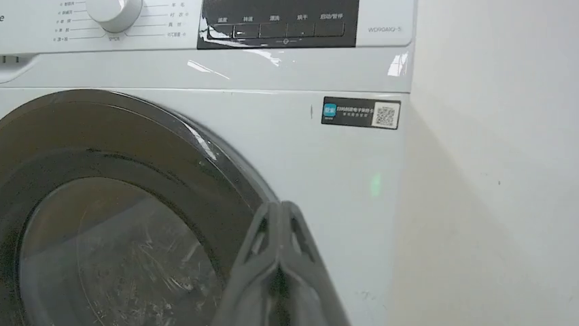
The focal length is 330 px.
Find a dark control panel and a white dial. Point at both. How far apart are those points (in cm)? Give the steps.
Dark control panel: pixel (278, 1), depth ≈ 30.3 cm
White dial: pixel (113, 1), depth ≈ 32.6 cm
Offset across the image ≈ 16.4 cm
Depth offset = 32.6 − 30.3 = 2.3 cm
Straight-line distance = √(offset across the image² + depth offset²) = √(16.4² + 2.3²) = 16.6 cm
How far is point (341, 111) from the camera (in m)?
0.297
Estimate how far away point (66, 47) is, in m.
0.361
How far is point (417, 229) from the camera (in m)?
0.777
